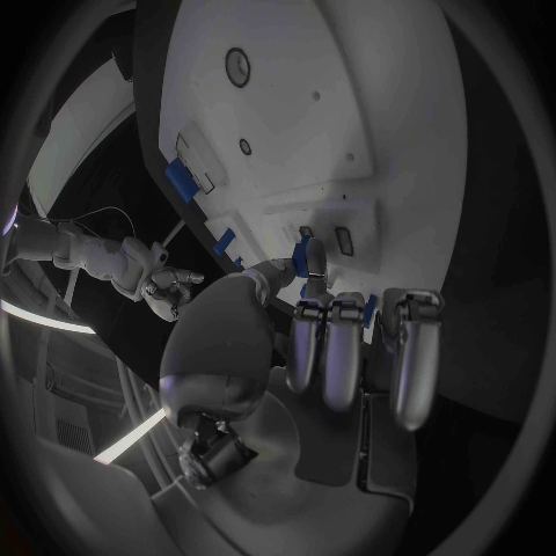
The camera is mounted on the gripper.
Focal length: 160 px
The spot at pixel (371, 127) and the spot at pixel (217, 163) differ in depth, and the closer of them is the spot at pixel (371, 127).
